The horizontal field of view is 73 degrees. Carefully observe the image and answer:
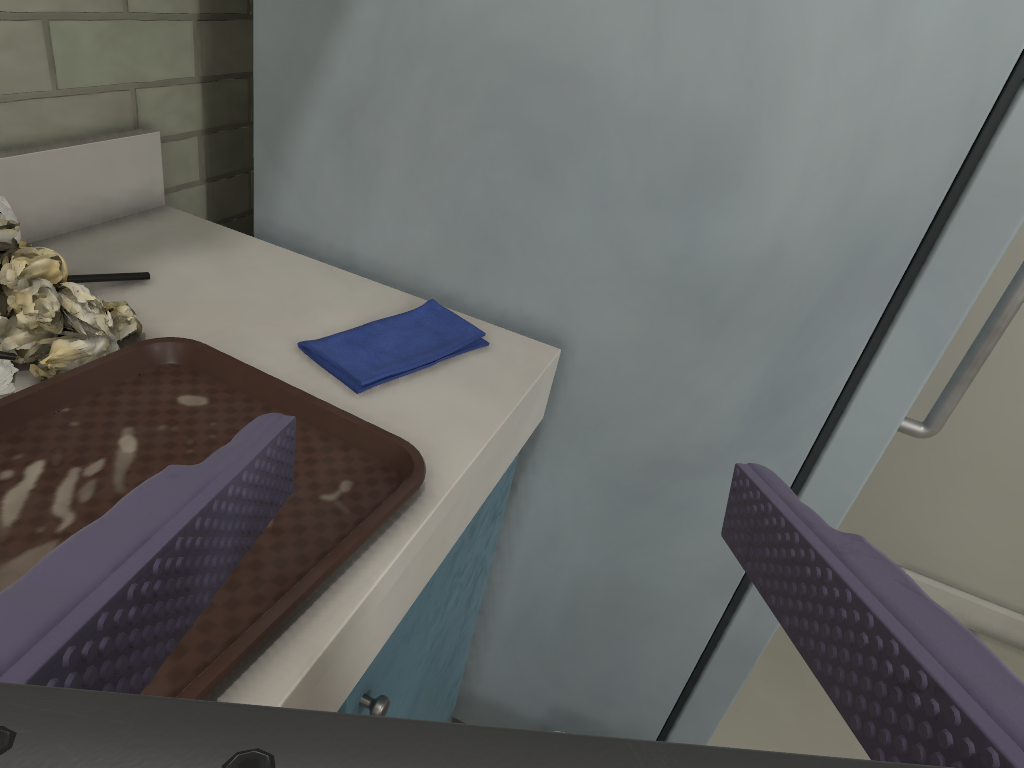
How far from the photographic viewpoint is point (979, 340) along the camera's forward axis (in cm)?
74.4

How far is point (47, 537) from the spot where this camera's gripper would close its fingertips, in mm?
395

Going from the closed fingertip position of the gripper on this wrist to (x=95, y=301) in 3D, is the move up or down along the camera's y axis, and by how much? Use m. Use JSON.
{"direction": "up", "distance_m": 0.100}

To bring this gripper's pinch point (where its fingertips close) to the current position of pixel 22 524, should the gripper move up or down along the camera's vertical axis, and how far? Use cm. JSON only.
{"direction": "down", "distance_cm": 6.5}

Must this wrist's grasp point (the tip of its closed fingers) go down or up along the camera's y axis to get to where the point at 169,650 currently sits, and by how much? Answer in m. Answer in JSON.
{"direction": "down", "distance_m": 0.022}

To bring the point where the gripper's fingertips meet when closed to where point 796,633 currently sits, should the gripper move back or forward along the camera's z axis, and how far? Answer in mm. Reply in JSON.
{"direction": "back", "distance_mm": 49}

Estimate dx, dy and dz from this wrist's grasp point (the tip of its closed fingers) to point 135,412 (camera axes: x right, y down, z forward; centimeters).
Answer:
(-31.0, -0.4, 36.3)

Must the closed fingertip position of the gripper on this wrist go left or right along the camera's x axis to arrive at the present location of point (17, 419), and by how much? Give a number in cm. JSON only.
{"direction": "left", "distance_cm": 37.7}

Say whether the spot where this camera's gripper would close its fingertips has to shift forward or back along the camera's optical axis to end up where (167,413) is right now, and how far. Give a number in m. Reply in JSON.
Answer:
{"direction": "forward", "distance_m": 0.370}

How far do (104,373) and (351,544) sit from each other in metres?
0.288

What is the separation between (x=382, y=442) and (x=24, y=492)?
0.250 meters

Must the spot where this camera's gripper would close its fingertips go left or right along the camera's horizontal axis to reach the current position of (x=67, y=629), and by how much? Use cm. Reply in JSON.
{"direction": "left", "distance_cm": 6.3}

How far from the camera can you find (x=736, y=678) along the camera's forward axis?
0.992 m

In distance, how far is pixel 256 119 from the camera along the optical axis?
0.883 m

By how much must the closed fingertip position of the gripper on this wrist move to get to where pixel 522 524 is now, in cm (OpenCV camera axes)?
(1.5, 17.8, 80.9)

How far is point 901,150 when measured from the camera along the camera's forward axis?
64.1 centimetres

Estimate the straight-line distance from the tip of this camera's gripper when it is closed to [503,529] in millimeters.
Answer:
849

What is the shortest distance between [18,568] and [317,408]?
235 mm

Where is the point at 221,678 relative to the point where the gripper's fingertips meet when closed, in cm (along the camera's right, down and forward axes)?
(-15.8, 13.2, 17.0)

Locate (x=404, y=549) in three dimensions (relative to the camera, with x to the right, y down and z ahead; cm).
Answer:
(-7.9, 12.1, 50.7)
